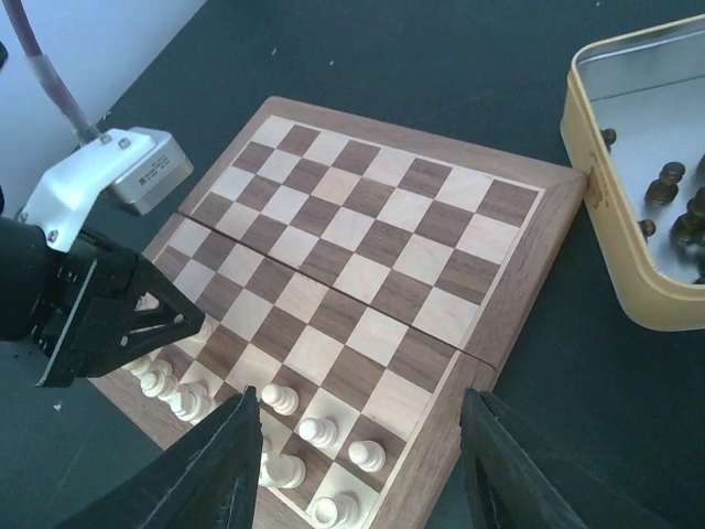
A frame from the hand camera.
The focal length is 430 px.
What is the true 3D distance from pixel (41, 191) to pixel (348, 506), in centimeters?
22 centimeters
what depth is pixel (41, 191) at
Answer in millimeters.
205 millimeters
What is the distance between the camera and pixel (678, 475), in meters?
0.21 meters
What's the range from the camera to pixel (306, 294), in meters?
0.29 meters
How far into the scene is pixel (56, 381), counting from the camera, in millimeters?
189 millimeters
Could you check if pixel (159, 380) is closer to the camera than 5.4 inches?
no
